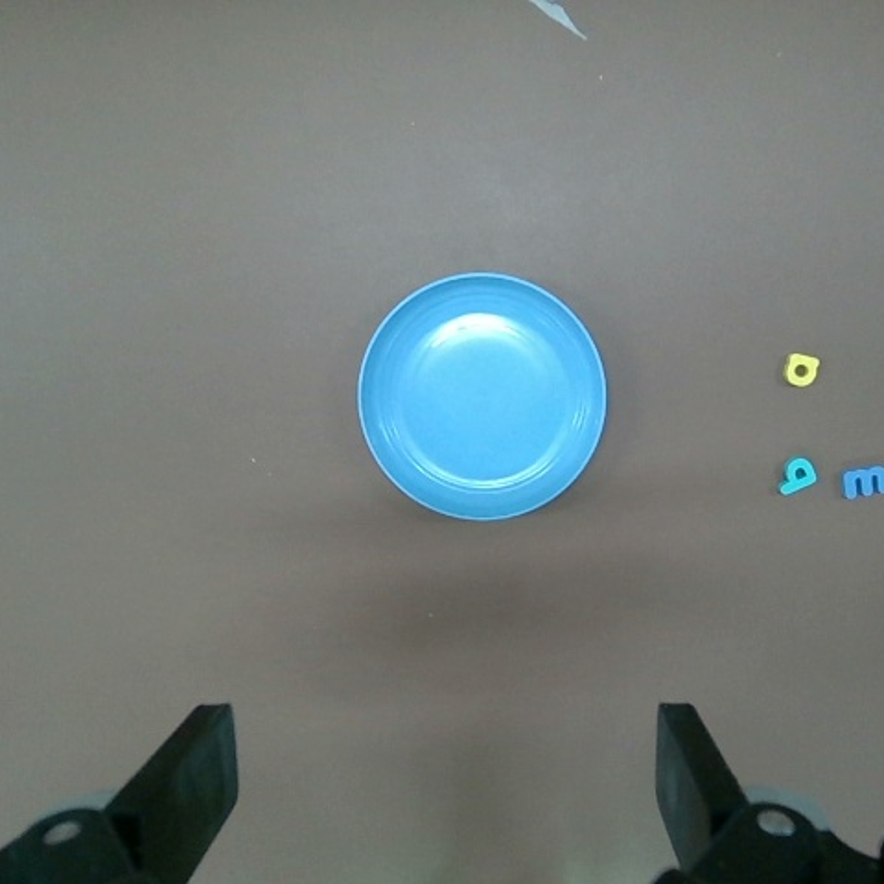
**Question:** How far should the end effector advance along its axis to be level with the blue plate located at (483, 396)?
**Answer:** about 43.0cm

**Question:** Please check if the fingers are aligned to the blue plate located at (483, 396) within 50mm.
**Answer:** no

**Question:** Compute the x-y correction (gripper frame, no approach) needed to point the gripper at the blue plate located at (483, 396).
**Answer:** right: 0.1cm, up: 6.8cm

